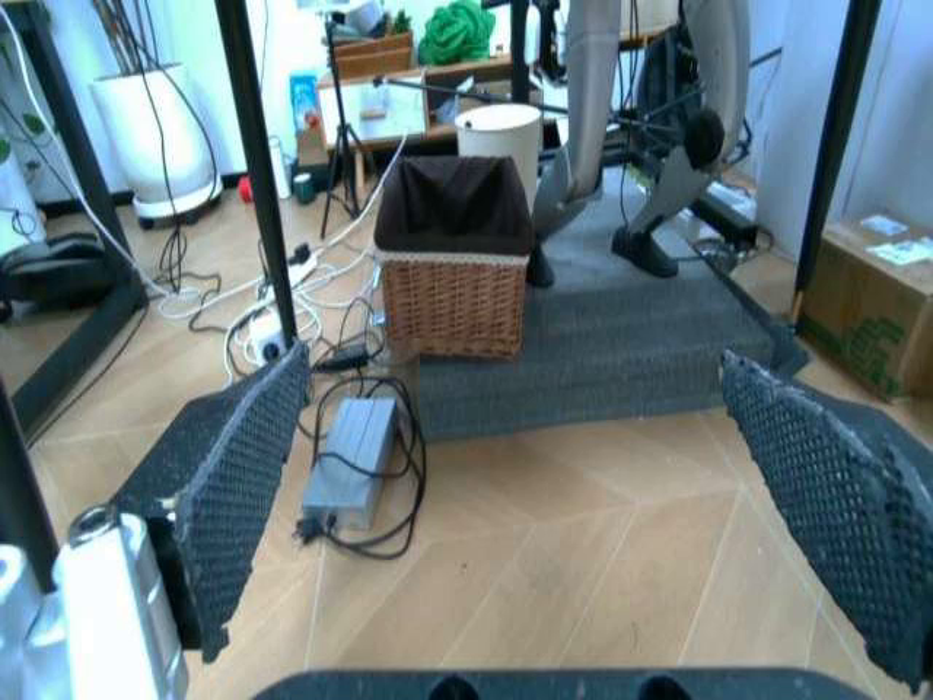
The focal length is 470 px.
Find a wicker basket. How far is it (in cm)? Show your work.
Location: (452, 302)
Edges: (384, 301), (523, 307)
Size in pixels = sqrt((523 - 384)**2 + (307 - 301)**2) = 139 px
Physical size ~ 29.2 cm
Distance = focal length * physical size / size in pixels = 470 * 29.2 / 139 = 98.7 cm
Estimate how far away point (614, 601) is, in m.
0.77
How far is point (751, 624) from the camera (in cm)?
72.3
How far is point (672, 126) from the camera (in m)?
1.95
